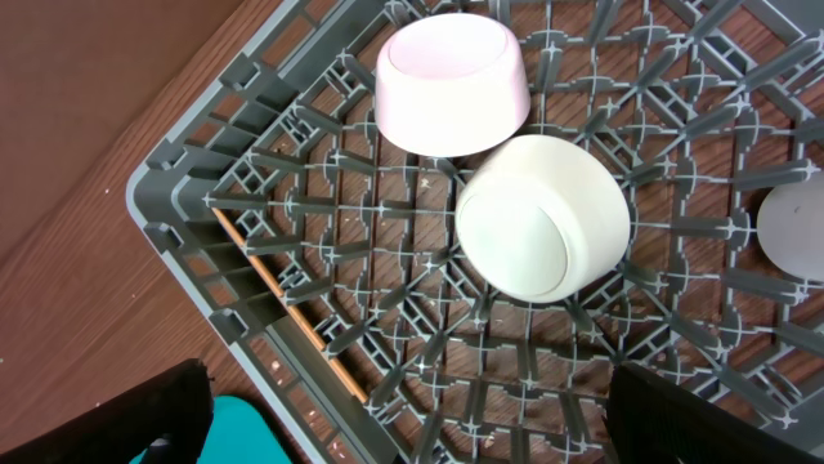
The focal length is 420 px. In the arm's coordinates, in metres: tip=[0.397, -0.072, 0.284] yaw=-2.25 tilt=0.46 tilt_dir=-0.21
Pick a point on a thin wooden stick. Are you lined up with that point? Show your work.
Thin wooden stick: pixel (362, 395)
Going straight down, the gripper lands at: (473, 271)
Error right in the picture ≈ -0.104 m
Error up in the picture ≈ -0.125 m
Picture right, in the arm's axes = (cos(yaw), sin(yaw)) = (cos(-2.25), sin(-2.25)) = (-0.628, -0.778)
Picture up, in the arm's axes = (-sin(yaw), cos(yaw)) = (0.778, -0.628)
Move = error right × picture right + error up × picture up = -0.104 × (-0.628, -0.778) + (-0.125) × (0.778, -0.628) = (-0.032, 0.159) m
Target = tip + move = (0.397, -0.072) + (-0.032, 0.159) = (0.365, 0.087) m
Length of the move = √((-0.032)² + 0.159²) = 0.162 m
Lined up (within 0.02 m)? 0.162 ≥ 0.02, so no
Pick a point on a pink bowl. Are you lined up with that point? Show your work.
Pink bowl: pixel (453, 90)
Going straight down, the gripper lands at: (473, 271)
Error right in the picture ≈ -0.011 m
Error up in the picture ≈ 0.118 m
Picture right, in the arm's axes = (cos(yaw), sin(yaw)) = (cos(-2.25), sin(-2.25)) = (-0.628, -0.778)
Picture up, in the arm's axes = (-sin(yaw), cos(yaw)) = (0.778, -0.628)
Move = error right × picture right + error up × picture up = -0.011 × (-0.628, -0.778) + 0.118 × (0.778, -0.628) = (0.099, -0.066) m
Target = tip + move = (0.397, -0.072) + (0.099, -0.066) = (0.496, -0.138) m
Length of the move = √(0.099² + (-0.066)²) = 0.119 m
Lined up (within 0.02 m)? 0.119 ≥ 0.02, so no
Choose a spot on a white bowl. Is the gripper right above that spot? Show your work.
White bowl: pixel (542, 213)
Going straight down, the gripper lands at: (473, 271)
Error right in the picture ≈ 0.044 m
Error up in the picture ≈ 0.042 m
Picture right, in the arm's axes = (cos(yaw), sin(yaw)) = (cos(-2.25), sin(-2.25)) = (-0.628, -0.778)
Picture up, in the arm's axes = (-sin(yaw), cos(yaw)) = (0.778, -0.628)
Move = error right × picture right + error up × picture up = 0.044 × (-0.628, -0.778) + 0.042 × (0.778, -0.628) = (0.005, -0.061) m
Target = tip + move = (0.397, -0.072) + (0.005, -0.061) = (0.402, -0.133) m
Length of the move = √(0.005² + (-0.061)²) = 0.061 m
Lined up (within 0.02 m)? 0.061 ≥ 0.02, so no
